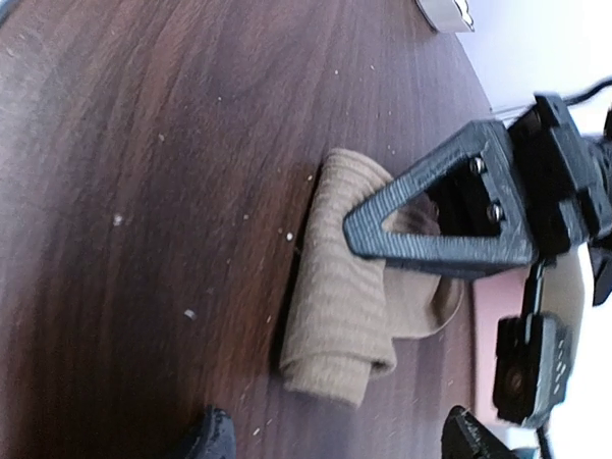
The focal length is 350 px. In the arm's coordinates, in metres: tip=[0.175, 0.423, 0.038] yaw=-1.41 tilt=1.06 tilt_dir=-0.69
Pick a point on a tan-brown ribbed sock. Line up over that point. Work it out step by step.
Tan-brown ribbed sock: at (353, 303)
Spot straight below the gripper: (267, 410)
Offset right in the picture ≈ 0.018 m
Offset up in the picture ≈ 0.038 m
Picture right, in the arm's axes = (cos(yaw), sin(yaw)) = (cos(-1.41), sin(-1.41)) = (0.160, -0.987)
Picture up, in the arm's axes = (-sin(yaw), cos(yaw)) = (0.987, 0.160)
Move = offset right × picture right + offset up × picture up = 0.018 × (0.160, -0.987) + 0.038 × (0.987, 0.160) = (0.040, -0.012) m
New position = tip + move = (0.175, 0.423) + (0.040, -0.012) = (0.215, 0.411) m
Distance to move = √(0.040² + (-0.012)²) = 0.042 m
Lined up before the move (within 0.02 m)? 0.042 ≥ 0.02, so no
